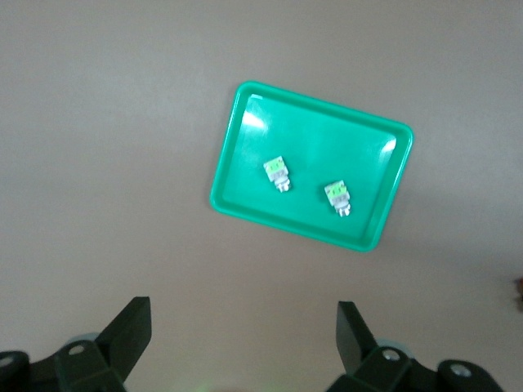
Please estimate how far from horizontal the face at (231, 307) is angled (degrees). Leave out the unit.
0
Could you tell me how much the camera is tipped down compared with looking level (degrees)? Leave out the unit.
80
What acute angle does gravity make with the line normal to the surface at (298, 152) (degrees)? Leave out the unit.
0
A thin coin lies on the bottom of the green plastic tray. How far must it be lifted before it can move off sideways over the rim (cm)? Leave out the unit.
2.6
